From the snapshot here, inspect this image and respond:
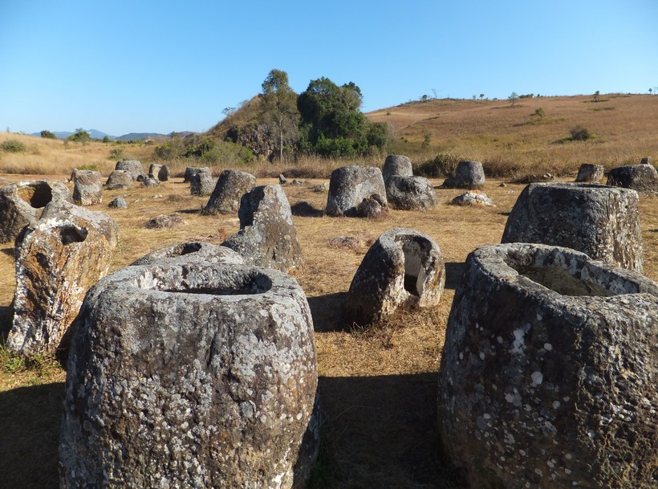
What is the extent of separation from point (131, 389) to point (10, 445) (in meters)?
1.91

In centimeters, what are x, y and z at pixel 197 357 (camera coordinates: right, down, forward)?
(-70, 60, 244)

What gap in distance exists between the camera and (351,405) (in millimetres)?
3980

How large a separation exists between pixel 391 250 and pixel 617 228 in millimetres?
2653

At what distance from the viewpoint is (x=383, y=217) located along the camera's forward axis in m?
12.6

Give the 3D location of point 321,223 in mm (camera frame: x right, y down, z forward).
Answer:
(-202, -554, 12180)

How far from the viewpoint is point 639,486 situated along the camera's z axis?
91.0 inches

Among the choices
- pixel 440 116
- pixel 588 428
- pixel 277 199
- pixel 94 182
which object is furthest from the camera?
pixel 440 116

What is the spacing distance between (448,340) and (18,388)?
156 inches

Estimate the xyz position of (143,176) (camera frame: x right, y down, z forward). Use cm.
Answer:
(-957, -351, 2364)

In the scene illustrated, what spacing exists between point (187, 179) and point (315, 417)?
72.8ft

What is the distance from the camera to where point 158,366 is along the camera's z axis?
2439 millimetres

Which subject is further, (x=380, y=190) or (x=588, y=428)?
(x=380, y=190)

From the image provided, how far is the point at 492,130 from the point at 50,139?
49.5 m

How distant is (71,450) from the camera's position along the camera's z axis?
2.55 meters

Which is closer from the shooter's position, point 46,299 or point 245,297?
point 245,297

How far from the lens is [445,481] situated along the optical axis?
9.62 feet

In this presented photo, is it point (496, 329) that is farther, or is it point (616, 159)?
point (616, 159)

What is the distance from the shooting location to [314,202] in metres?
15.2

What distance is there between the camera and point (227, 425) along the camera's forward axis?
96.0 inches

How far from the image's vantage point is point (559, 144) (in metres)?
32.8

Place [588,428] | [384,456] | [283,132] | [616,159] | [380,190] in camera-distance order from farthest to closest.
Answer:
[283,132]
[616,159]
[380,190]
[384,456]
[588,428]

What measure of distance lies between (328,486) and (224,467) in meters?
0.81
